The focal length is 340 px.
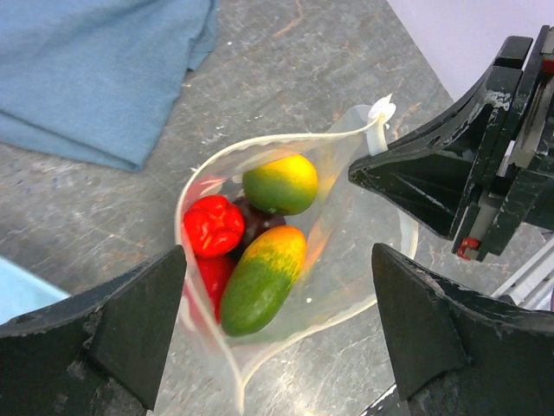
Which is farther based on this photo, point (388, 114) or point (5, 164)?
point (5, 164)

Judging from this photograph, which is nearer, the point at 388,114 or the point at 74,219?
the point at 388,114

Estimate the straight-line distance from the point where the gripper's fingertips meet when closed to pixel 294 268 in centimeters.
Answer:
17.2

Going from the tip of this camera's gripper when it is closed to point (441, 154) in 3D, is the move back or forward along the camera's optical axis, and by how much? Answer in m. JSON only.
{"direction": "forward", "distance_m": 0.022}

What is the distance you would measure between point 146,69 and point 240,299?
330 millimetres

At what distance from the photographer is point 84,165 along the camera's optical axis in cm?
39.6

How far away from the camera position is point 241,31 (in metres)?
0.53

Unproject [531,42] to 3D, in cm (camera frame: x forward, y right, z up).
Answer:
(14.6, 10.9, 7.2)

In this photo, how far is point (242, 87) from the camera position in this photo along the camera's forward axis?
50.1 centimetres

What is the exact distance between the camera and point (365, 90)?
0.58 metres

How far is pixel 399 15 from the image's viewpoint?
0.68 meters

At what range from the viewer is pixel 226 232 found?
0.33 m

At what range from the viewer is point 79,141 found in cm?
38.5

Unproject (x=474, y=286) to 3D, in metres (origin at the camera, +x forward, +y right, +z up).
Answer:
(0.525, 0.302, -0.124)

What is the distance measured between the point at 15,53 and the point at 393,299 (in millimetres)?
481

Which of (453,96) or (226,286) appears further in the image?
(453,96)

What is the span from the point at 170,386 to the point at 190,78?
39.3cm

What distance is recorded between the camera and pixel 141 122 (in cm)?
41.9

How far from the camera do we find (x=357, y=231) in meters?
0.49

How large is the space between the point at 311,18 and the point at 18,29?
42.9 cm

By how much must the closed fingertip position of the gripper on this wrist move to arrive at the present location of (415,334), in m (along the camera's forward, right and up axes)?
(-0.050, 0.042, -0.018)

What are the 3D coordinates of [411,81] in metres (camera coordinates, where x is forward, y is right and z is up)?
(0.624, 0.241, 0.235)

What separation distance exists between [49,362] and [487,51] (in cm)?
73.6

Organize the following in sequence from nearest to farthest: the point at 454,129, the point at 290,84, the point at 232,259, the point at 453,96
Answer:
the point at 454,129
the point at 232,259
the point at 290,84
the point at 453,96

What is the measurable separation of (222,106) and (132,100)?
11.9 cm

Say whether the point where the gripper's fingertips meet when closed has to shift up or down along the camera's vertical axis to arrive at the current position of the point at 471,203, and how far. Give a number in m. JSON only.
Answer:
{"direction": "up", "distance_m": 0.021}

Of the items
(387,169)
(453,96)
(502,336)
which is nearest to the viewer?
(502,336)
